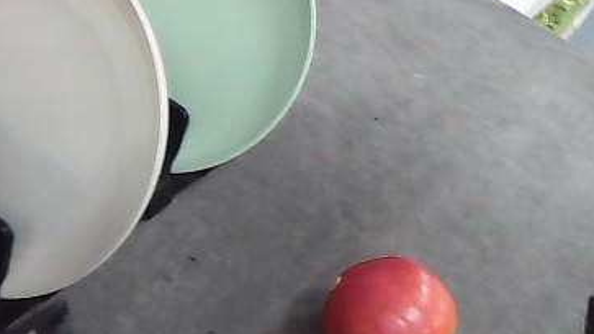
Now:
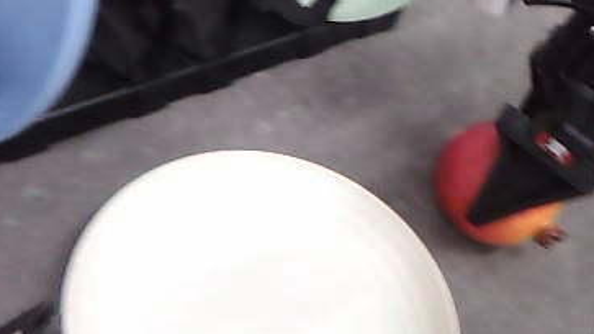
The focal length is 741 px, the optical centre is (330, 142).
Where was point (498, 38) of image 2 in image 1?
[336, 138]
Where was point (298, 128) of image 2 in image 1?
[164, 309]
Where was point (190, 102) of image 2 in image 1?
hidden
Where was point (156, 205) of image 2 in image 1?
out of view
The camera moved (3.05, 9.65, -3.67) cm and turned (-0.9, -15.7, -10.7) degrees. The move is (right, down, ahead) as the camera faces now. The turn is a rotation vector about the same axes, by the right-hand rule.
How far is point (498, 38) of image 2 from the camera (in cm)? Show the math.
Match in image 1: (336, 138)
Lens distortion: small
Without the rotation = (336, 138) rotated by (0.9, 15.7, 10.7) degrees = (545, 147)
Shift in y = 147 - 38 = 109 px
Pixels from centre = 147 - 142 = 5 px
Depth = (focal length * move down - pixels from centre * move ahead) / shift = (741 * 9.65 - 5 * (-3.67)) / 109 = (7150.65 - (-18.35)) / 109 = 7169 / 109 = 65.8 cm
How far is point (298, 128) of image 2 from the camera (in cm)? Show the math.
Match in image 1: (164, 309)
Lens distortion: small
Without the rotation = (164, 309) rotated by (0.9, 15.7, 10.7) degrees = (343, 278)
Shift in y = 278 - 128 = 150 px
Pixels from centre = 278 - 142 = 136 px
Depth = (focal length * move down - pixels from centre * move ahead) / shift = (741 * 9.65 - 136 * (-3.67)) / 150 = (7150.65 - (-499.12)) / 150 = 7649.77 / 150 = 51.0 cm
